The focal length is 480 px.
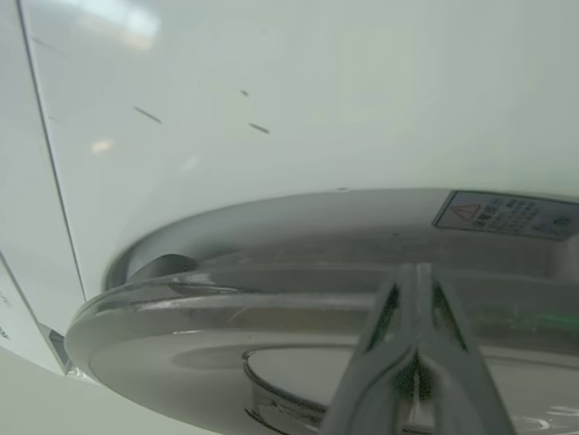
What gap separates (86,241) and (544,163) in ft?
0.605

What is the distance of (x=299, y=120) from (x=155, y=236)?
0.092m

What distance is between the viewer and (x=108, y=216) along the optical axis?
200mm

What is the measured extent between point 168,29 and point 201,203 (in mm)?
66

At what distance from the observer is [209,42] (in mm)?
123

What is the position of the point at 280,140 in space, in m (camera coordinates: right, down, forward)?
(-0.002, -0.022, 0.142)

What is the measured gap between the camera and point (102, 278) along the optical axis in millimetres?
248

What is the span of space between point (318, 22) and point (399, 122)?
0.104 feet

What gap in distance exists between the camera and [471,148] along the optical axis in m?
0.124

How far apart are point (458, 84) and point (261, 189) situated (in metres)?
0.075

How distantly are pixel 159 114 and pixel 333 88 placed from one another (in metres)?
0.053

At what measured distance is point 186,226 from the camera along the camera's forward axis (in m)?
0.188

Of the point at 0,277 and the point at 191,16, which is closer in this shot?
the point at 191,16

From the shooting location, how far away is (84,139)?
16.6 cm

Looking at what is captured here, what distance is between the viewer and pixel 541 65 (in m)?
0.100

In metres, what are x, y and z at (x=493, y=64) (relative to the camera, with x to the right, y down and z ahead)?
(0.045, -0.035, 0.103)

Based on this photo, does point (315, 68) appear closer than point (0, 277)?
Yes

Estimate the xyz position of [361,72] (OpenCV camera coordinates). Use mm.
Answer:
(17, -34, 116)

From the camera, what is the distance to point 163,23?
123 mm

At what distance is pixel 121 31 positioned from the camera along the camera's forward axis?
0.129 metres
